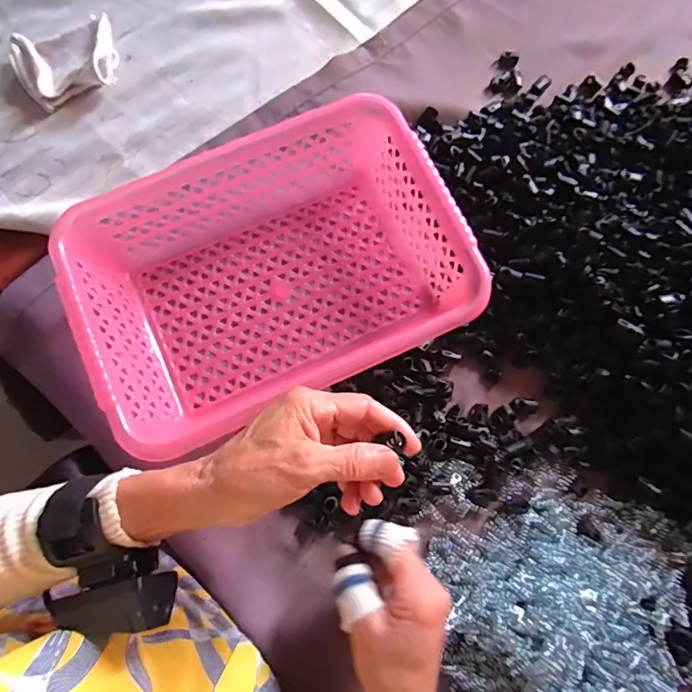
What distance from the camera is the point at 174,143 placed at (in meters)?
0.473

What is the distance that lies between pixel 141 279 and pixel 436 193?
0.283 m

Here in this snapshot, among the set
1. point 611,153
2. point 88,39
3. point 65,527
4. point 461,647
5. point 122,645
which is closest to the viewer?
point 65,527

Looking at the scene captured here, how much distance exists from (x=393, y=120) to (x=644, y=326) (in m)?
0.273

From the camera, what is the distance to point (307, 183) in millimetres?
440

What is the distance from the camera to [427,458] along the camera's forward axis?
1.293ft

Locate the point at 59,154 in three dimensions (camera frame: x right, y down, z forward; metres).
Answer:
(-0.294, -0.196, 0.466)

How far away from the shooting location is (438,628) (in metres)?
0.291

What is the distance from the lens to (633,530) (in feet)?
1.275

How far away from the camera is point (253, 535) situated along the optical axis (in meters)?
0.381

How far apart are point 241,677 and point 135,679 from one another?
0.073 m

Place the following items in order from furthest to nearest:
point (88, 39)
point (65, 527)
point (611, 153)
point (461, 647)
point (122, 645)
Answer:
point (88, 39) > point (611, 153) > point (461, 647) > point (122, 645) > point (65, 527)

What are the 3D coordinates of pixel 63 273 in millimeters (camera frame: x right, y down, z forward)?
(-220, -57, 355)

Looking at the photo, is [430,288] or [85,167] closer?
[430,288]

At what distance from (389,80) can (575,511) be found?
457 millimetres

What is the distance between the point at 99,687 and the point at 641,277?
478 millimetres

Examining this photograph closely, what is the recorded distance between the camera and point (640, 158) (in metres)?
0.421

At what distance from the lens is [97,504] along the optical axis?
259mm

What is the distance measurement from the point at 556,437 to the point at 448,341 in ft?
0.410

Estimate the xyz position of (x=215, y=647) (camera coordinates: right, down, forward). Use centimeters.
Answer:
(-9.3, 21.6, 32.6)

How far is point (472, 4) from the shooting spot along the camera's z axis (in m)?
0.505

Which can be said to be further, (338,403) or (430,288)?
(430,288)

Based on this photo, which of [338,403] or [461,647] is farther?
[461,647]
